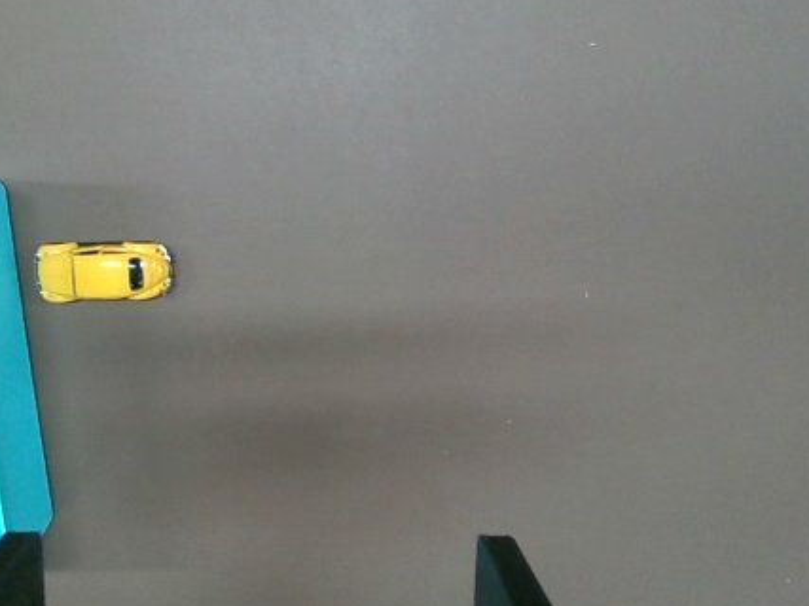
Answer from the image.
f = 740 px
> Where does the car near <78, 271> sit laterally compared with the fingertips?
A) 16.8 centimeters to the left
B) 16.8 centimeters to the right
A)
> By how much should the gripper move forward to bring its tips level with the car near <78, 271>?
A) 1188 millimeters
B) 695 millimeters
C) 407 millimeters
C)
